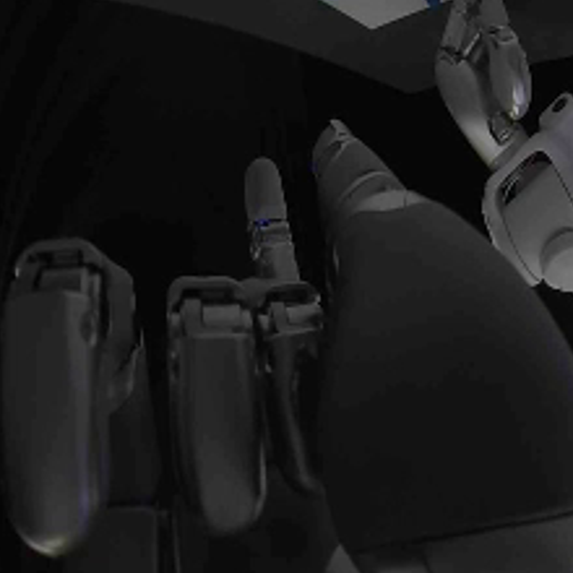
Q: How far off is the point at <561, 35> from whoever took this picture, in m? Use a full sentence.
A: The point at <561, 35> lies at roughly 0.419 m from the camera.
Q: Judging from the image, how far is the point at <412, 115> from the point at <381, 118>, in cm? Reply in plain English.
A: Straight-line distance, the point at <412, 115> to the point at <381, 118>: 9.9 cm.
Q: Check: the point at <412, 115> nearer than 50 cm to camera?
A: no
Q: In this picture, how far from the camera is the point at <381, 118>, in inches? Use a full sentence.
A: The camera is separated from the point at <381, 118> by 39.6 in.
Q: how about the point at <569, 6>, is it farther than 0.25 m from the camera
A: yes
